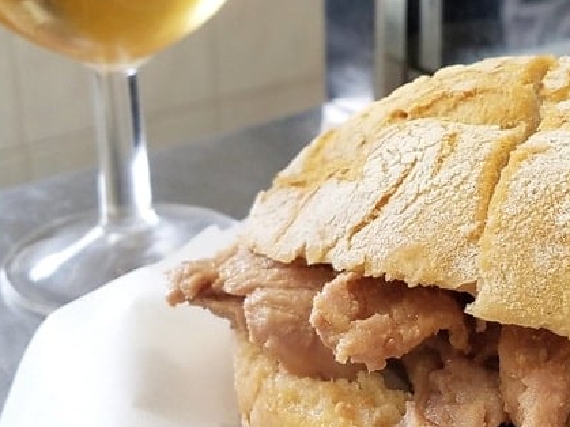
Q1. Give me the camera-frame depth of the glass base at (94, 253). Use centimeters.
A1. 43.7 centimeters

